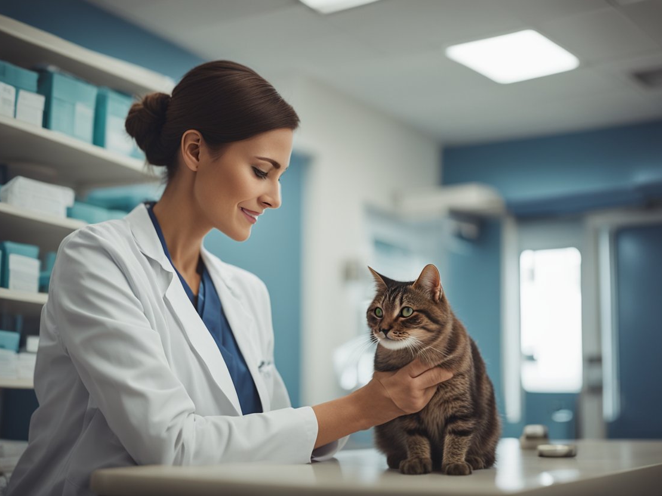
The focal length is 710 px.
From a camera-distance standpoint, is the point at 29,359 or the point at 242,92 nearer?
the point at 242,92

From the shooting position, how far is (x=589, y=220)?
483 centimetres

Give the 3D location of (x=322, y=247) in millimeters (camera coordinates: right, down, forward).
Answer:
(-49, -2, 4125)

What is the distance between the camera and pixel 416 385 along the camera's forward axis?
43.7 inches

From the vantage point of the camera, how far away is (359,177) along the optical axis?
14.8 feet

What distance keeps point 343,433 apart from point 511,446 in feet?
2.44

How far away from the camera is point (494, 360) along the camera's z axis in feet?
16.2

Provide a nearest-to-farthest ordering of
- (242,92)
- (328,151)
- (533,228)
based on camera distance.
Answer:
(242,92), (328,151), (533,228)

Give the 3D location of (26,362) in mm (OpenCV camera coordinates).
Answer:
(-944, 354, 2196)

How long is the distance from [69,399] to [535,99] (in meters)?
3.71

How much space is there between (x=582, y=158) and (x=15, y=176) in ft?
12.2

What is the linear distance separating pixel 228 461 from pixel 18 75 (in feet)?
5.54

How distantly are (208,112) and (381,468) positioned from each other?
769 millimetres

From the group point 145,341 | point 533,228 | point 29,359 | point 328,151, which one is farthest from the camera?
point 533,228

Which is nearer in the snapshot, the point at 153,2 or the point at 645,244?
the point at 153,2

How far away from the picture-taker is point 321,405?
1.20m

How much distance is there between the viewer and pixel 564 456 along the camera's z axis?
1.40 metres

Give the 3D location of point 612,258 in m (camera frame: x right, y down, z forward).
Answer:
(1.89, 0.07, 4.74)

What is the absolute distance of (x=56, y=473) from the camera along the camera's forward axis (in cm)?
118

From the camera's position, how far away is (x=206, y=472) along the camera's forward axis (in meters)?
0.88

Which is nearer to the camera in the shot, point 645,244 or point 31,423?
point 31,423

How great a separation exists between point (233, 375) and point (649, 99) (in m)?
3.71

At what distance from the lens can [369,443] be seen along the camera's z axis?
393cm
